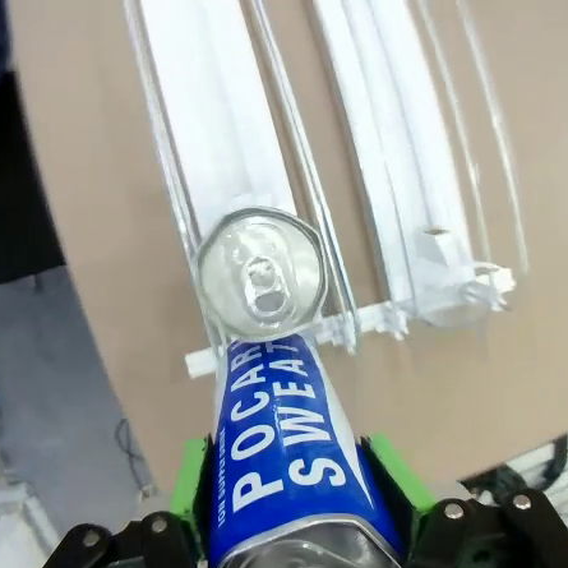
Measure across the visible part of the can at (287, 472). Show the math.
Real size: about 4.4 cm
Edges: (213, 472), (369, 472)
Apparent size = 369 - 213 = 156 px
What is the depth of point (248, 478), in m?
0.116
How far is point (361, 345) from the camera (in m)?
0.332
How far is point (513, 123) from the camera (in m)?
0.296
